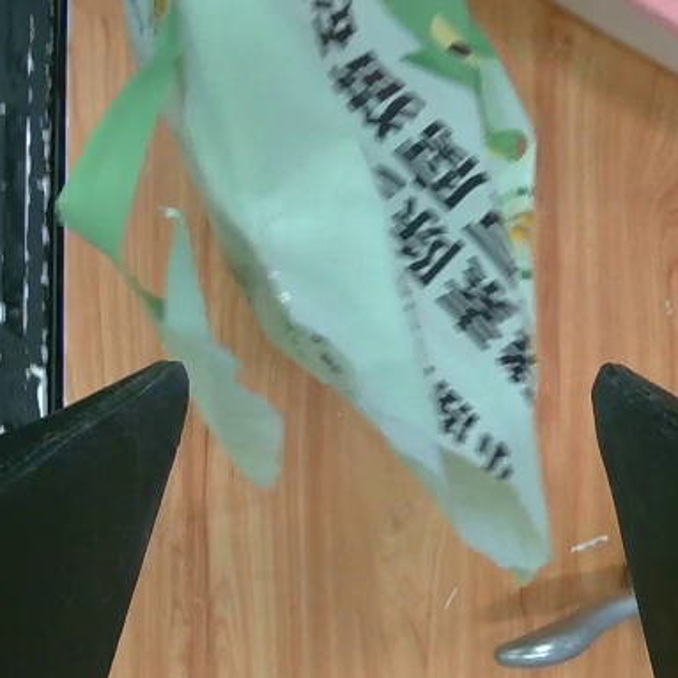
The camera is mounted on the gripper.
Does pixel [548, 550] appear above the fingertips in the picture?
No.
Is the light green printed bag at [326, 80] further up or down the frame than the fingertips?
In the frame, the light green printed bag at [326, 80] appears further up.
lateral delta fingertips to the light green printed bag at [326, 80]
It comes to 1.4 centimeters to the left.
